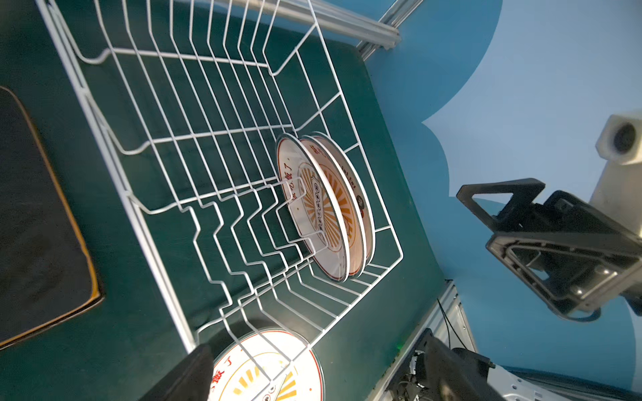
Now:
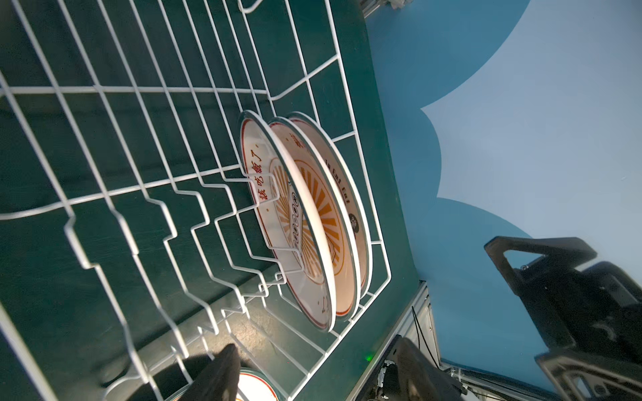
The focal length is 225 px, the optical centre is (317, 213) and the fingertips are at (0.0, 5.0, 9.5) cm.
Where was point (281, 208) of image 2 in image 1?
[307, 201]
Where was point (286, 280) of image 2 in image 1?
[316, 258]
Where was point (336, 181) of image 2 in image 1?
[345, 173]
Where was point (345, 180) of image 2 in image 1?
[351, 172]
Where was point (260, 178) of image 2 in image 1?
[291, 184]
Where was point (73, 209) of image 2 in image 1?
[182, 207]
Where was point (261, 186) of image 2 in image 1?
[292, 191]
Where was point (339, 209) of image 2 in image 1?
[348, 192]
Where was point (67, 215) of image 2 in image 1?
[179, 210]
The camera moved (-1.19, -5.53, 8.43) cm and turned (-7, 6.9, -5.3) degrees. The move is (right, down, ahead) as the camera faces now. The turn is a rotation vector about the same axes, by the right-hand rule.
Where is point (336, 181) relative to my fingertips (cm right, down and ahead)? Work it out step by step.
Match in image 1: (345, 173)
Lens distortion: small, but non-square pixels can throw off triangulation
Estimated depth ≈ 16.8 cm
Right of the camera ≈ 1.5 cm
Down from the camera ≈ -2.2 cm
From the fingertips = (right, down, depth) - fingertips = (1.5, -2.2, 16.8) - (0.0, 5.0, 9.5) = (1.5, -7.2, 7.3) cm
If I closed now, would that point be between the fingertips? no
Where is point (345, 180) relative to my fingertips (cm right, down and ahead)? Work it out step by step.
Match in image 1: (351, 172)
Lens distortion: small, but non-square pixels can throw off triangulation
Estimated depth ≈ 16.4 cm
Right of the camera = (x - centre x) × depth / focal length = (345 - 317) × 16.4 / 225 = 2.0 cm
Down from the camera = (y - centre y) × depth / focal length = (180 - 213) × 16.4 / 225 = -2.4 cm
From the fingertips = (right, down, depth) - fingertips = (2.0, -2.4, 16.4) - (0.0, 5.0, 9.5) = (2.0, -7.4, 6.9) cm
If I closed now, would that point be between the fingertips? no
